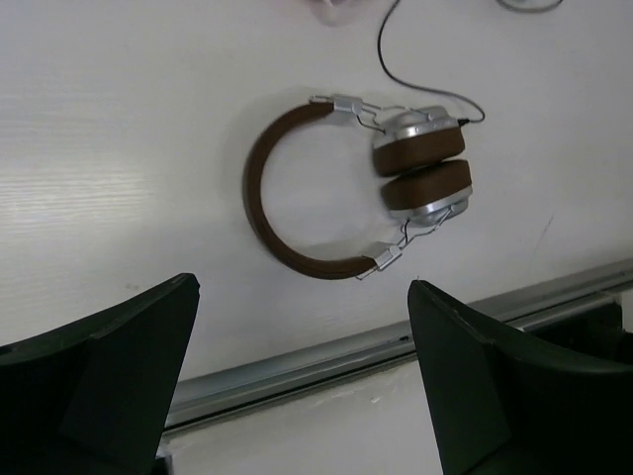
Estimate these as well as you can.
Is the width of the headphones above 29 centimeters? Reply YES or NO. NO.
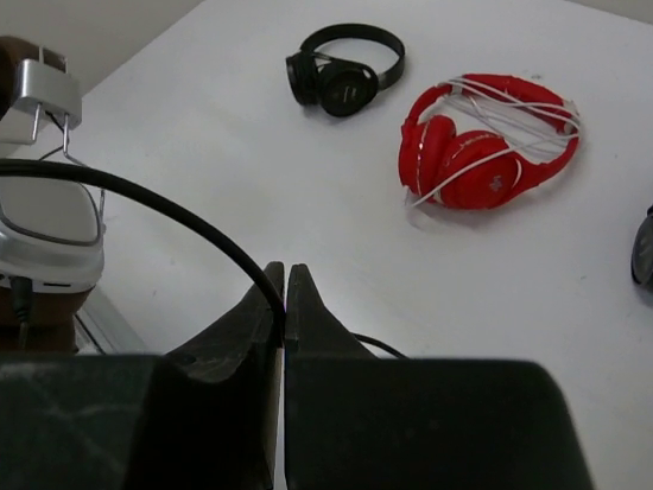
Is the width of the red headphones above 8 centimeters? Reply YES or NO. YES.
